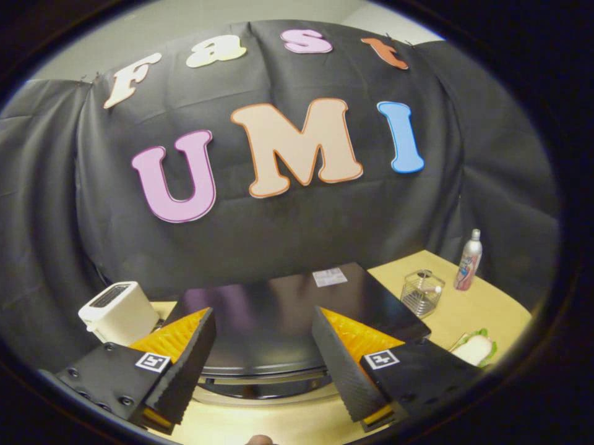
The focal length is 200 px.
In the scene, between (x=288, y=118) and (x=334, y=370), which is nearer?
(x=334, y=370)

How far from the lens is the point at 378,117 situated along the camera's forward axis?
562mm

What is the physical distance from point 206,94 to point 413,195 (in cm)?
79.4

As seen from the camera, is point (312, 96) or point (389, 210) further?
point (389, 210)

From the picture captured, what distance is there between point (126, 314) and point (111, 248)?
1.298 ft

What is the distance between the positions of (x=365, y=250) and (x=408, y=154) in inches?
16.82

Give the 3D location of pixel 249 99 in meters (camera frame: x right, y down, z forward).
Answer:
(-0.122, -0.421, 0.482)

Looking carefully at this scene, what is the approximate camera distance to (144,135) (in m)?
0.454

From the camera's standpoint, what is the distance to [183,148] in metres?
0.482

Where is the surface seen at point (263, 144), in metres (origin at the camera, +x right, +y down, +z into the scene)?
(-0.084, -0.247, 0.517)

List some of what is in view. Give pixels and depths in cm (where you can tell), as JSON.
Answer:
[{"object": "tan table", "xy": [486, 309]}, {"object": "black toaster oven", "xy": [275, 309]}, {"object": "clear glass container", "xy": [421, 292]}, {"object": "sandwich", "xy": [476, 348]}, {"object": "white pop-up toaster", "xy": [119, 311], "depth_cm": 26.9}, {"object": "silver spray bottle", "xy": [469, 259]}]

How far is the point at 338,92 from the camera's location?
52.2cm

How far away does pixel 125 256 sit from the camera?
0.525 metres

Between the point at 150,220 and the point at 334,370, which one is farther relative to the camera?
the point at 150,220

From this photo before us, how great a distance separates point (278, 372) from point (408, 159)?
763mm

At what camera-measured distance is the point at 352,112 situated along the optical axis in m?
0.544

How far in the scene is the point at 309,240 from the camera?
0.619m

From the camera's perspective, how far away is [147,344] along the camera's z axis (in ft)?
0.208
